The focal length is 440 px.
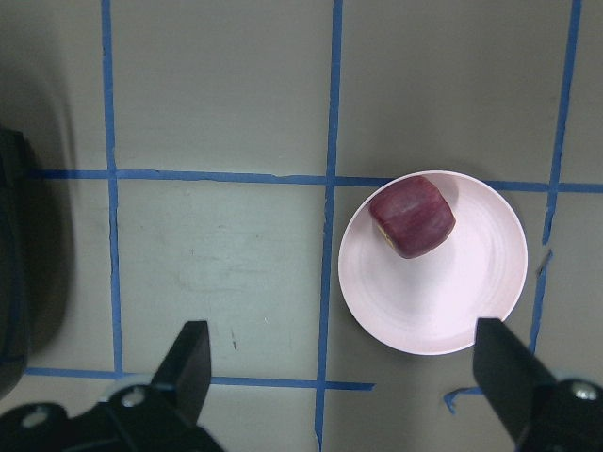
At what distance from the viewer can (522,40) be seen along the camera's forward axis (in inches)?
17.51

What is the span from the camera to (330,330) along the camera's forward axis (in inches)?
19.72

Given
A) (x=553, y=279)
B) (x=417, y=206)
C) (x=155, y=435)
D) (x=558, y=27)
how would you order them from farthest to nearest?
(x=553, y=279), (x=558, y=27), (x=417, y=206), (x=155, y=435)

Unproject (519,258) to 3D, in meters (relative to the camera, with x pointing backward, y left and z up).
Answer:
(-0.458, -0.219, -0.036)

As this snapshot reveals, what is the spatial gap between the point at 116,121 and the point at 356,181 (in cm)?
26.3

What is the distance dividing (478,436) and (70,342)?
19.28 inches

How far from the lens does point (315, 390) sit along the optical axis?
1.684ft

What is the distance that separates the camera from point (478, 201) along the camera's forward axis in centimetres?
45.7

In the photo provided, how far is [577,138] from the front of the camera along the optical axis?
460 mm

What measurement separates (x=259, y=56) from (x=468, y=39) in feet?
0.700

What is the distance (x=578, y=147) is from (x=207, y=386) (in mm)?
468

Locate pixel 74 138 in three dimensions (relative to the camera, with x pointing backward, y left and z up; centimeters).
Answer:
(-47.1, 25.1, 9.2)

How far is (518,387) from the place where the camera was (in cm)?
11.3

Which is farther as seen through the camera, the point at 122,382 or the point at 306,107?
the point at 122,382

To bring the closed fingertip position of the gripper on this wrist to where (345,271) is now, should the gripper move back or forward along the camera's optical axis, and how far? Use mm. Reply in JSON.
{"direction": "forward", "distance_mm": 309}

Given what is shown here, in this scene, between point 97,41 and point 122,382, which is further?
point 122,382

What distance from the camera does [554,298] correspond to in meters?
0.488

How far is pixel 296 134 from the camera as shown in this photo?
46.6 centimetres

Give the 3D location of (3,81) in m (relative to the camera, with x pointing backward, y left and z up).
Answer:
(-0.463, 0.323, 0.151)

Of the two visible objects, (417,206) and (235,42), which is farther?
(235,42)

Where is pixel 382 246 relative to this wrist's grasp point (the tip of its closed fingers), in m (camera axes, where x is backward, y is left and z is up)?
(-0.319, -0.069, 0.015)

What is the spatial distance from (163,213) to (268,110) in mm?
160

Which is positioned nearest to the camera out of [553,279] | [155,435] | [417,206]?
[155,435]

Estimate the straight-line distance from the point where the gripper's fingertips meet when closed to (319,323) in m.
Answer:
0.349

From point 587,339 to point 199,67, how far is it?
520mm

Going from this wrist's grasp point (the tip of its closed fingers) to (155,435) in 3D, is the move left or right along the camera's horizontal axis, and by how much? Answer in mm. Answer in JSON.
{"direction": "left", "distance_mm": 39}

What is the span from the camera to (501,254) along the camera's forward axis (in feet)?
1.542
